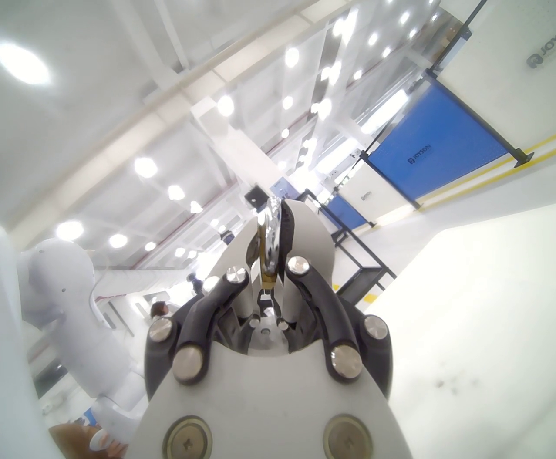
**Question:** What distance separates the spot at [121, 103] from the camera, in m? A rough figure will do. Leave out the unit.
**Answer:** 2.3

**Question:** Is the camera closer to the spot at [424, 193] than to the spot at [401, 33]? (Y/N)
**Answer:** Y

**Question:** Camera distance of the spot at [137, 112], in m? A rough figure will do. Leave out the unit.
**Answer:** 2.4

